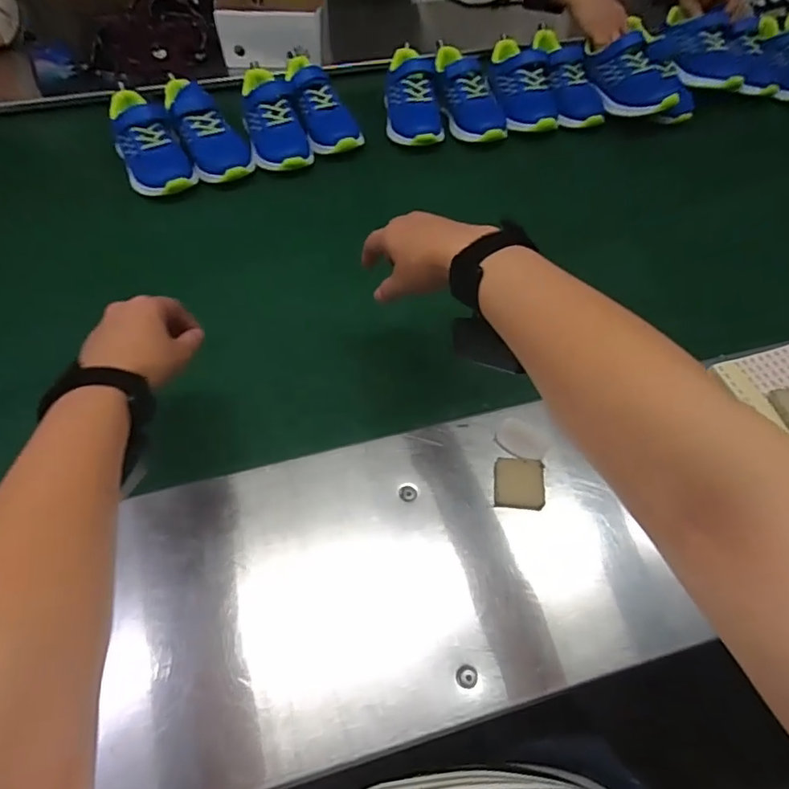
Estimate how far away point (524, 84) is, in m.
0.836
